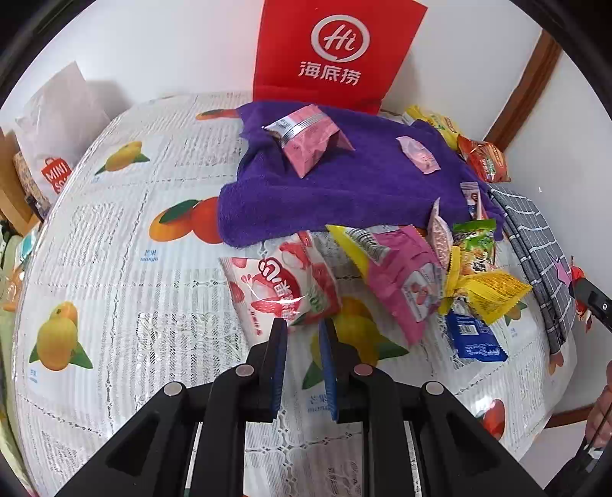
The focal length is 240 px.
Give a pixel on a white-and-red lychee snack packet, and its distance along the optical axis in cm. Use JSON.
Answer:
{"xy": [279, 283], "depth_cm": 15.3}

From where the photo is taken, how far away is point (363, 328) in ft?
0.553

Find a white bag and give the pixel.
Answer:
(53,126)

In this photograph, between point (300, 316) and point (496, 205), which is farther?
point (496, 205)

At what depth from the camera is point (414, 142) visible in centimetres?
31.4

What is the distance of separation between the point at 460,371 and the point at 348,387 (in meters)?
0.160

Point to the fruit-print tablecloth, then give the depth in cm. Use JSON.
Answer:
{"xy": [114, 248], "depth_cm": 16.1}

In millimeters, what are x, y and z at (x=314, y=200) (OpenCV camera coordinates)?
(10, -52, 183)

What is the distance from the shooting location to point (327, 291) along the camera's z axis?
6.52 inches

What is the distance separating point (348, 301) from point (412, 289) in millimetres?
56

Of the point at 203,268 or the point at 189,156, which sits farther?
the point at 189,156

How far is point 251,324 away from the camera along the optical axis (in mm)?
149

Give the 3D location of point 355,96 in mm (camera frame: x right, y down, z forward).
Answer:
(89, -284, 311)

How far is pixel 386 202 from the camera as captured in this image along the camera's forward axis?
198 mm

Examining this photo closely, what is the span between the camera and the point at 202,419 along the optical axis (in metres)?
0.063

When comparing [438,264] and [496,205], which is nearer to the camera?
[438,264]

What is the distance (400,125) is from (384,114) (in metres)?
0.141

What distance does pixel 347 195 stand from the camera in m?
0.187

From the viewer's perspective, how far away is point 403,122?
0.424 m

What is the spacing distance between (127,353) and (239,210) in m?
0.138
